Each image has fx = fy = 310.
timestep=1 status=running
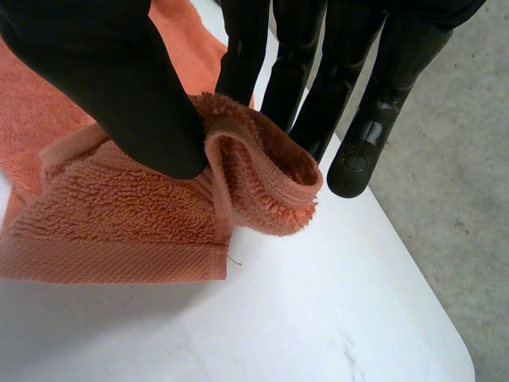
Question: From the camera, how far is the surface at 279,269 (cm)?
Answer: 31.0 cm.

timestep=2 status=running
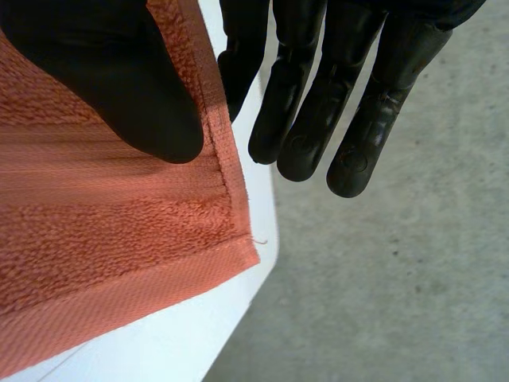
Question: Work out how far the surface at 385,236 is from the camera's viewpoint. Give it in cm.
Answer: 54.1 cm.

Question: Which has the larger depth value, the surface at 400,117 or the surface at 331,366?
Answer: The surface at 331,366.

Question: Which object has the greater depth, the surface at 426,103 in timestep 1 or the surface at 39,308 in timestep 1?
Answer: The surface at 426,103 in timestep 1.

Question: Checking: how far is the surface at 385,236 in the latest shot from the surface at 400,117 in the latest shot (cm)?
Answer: 19.9 cm.

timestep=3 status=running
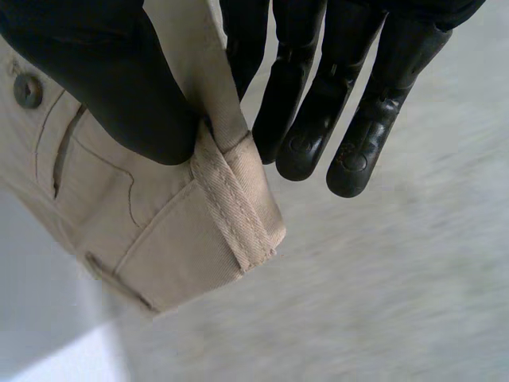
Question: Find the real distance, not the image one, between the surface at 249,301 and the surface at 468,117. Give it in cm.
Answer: 51.4 cm.

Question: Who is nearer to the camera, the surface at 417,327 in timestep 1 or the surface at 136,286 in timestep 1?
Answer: The surface at 136,286 in timestep 1.

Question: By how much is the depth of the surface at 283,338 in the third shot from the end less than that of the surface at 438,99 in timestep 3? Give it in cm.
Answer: 30.5 cm.

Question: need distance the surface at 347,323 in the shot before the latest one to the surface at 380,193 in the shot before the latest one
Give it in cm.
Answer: 26.4 cm.

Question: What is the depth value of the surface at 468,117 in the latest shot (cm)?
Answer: 56.6 cm.

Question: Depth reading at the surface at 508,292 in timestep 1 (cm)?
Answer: 55.3 cm.

